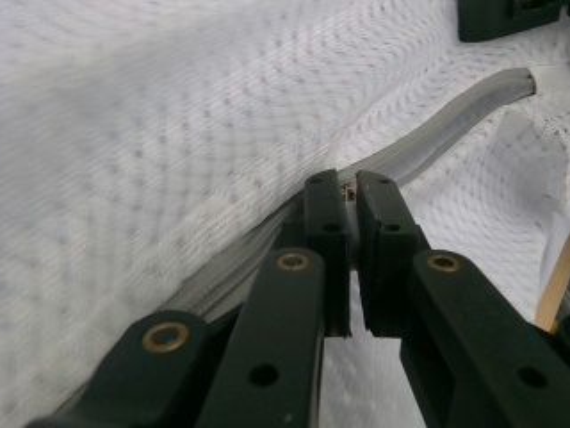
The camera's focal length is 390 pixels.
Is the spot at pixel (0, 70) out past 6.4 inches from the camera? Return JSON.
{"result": false}

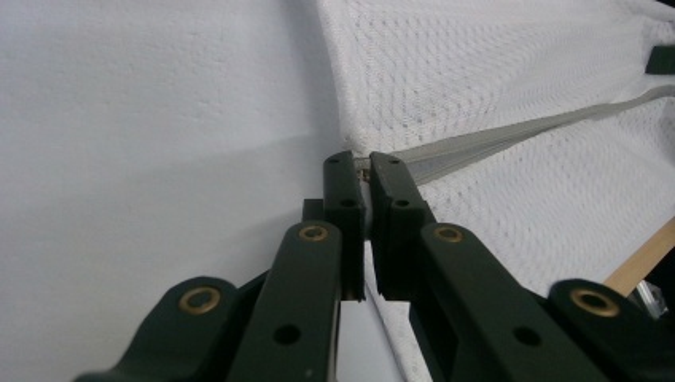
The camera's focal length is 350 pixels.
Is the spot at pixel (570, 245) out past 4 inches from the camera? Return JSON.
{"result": true}

